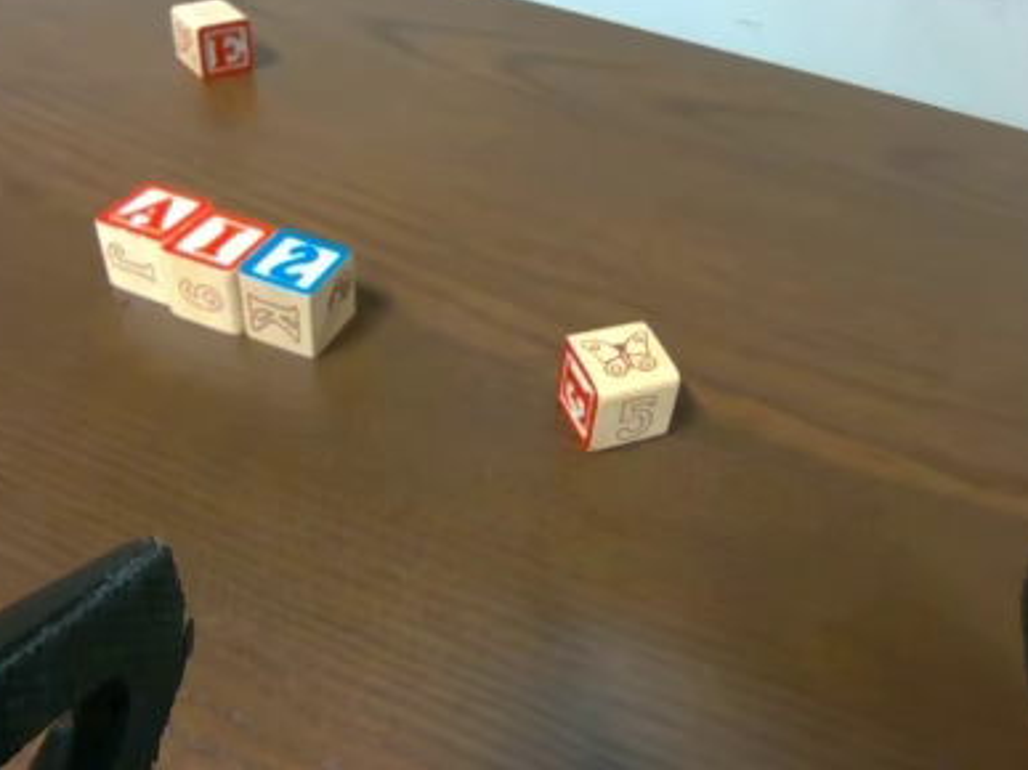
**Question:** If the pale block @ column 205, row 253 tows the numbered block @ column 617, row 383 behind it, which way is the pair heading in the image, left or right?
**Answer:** Left

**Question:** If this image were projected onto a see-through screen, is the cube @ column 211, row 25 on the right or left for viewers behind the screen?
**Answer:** Right

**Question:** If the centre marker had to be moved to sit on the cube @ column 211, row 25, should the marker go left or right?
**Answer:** Left

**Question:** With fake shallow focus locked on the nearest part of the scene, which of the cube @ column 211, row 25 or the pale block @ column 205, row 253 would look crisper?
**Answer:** The pale block

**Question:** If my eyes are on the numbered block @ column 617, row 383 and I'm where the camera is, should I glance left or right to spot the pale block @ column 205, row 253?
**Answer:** Left

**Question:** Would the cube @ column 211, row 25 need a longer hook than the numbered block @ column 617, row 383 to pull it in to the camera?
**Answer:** Yes

